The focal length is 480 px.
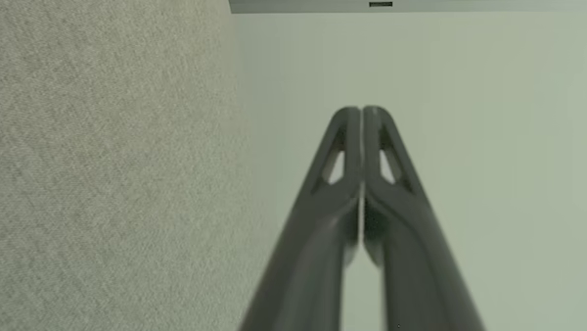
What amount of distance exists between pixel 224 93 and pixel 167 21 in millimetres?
103

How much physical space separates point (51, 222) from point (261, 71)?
58.1 centimetres

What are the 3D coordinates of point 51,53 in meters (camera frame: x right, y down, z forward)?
(-0.097, -0.046, 0.198)

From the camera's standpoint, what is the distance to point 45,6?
0.629 feet

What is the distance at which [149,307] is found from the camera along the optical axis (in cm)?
28.1

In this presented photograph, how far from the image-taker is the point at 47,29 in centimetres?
19.5

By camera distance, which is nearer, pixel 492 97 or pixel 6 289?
pixel 6 289

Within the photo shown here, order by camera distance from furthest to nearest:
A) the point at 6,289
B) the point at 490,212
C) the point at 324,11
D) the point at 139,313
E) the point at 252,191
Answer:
the point at 490,212 → the point at 324,11 → the point at 252,191 → the point at 139,313 → the point at 6,289

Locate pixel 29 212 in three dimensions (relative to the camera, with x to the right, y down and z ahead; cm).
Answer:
(-10.0, 1.7, 19.7)

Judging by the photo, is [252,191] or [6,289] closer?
[6,289]

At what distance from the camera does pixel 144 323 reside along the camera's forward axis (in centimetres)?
27.7

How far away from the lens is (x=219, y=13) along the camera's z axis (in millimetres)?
364

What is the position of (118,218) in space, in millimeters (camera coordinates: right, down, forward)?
(-84, 25, 250)

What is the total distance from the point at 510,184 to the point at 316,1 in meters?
0.452

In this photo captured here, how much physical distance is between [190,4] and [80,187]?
0.149m

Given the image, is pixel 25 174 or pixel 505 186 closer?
pixel 25 174

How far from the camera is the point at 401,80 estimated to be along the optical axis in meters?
0.710

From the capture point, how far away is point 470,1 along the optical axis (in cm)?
60.8

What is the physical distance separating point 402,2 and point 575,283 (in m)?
0.690

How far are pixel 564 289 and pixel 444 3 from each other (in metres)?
0.673

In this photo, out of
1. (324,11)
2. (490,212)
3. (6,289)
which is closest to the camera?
(6,289)

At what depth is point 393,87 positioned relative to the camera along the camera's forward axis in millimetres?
720

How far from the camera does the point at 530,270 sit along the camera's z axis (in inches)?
36.66
